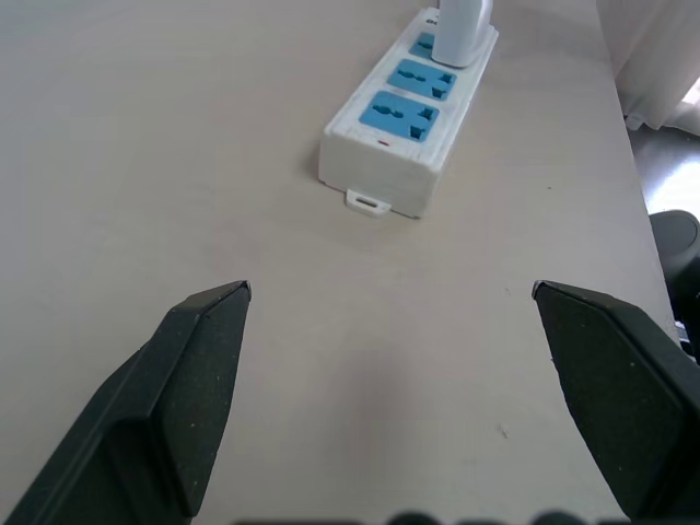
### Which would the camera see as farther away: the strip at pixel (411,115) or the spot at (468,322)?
It would be the strip at pixel (411,115).

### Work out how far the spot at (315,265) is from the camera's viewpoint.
Around 18.6 centimeters.

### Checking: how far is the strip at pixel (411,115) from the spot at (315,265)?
Roughly 8.7 centimeters in a straight line.

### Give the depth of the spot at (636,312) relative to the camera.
It's 7.5 centimeters away.

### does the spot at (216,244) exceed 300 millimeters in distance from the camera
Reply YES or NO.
NO.

